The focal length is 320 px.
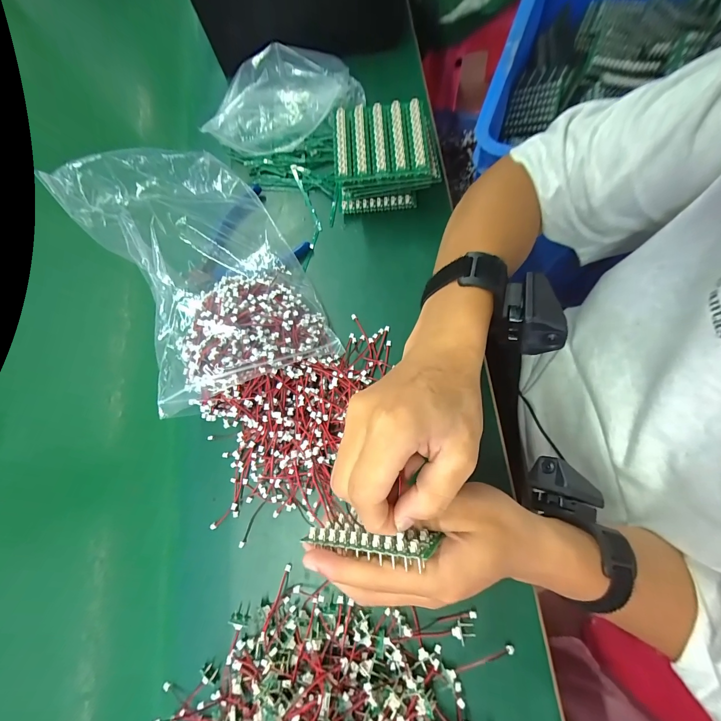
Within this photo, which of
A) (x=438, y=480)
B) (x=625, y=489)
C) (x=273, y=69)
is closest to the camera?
(x=438, y=480)

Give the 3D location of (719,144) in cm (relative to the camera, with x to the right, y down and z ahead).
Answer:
(21.1, -12.7, 19.0)

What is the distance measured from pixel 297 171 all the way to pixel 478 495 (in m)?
0.377

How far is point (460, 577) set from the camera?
0.571 ft

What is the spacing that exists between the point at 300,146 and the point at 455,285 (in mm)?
284

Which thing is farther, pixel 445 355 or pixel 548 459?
pixel 548 459

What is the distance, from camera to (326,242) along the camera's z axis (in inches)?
14.18

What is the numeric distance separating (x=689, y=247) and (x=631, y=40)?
0.717 metres

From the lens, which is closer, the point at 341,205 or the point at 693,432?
the point at 693,432

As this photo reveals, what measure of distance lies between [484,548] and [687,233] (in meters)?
0.255

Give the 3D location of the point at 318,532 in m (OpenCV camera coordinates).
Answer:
(-0.027, 0.110, 0.206)

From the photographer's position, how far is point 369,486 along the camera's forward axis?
6.30 inches

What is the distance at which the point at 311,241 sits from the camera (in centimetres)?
35.8

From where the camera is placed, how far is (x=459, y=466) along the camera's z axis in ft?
0.565

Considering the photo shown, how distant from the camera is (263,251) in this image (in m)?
0.342

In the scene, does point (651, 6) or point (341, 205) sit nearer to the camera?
point (341, 205)

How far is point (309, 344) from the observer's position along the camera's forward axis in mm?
304

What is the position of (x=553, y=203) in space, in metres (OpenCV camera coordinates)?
(0.160, -0.130, 0.268)

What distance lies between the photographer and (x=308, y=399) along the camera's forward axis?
290mm

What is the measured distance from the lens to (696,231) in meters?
0.223

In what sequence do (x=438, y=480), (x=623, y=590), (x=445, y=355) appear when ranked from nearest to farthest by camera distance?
(x=438, y=480), (x=445, y=355), (x=623, y=590)

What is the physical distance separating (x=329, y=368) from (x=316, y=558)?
0.156 m

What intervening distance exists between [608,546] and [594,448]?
0.168 meters
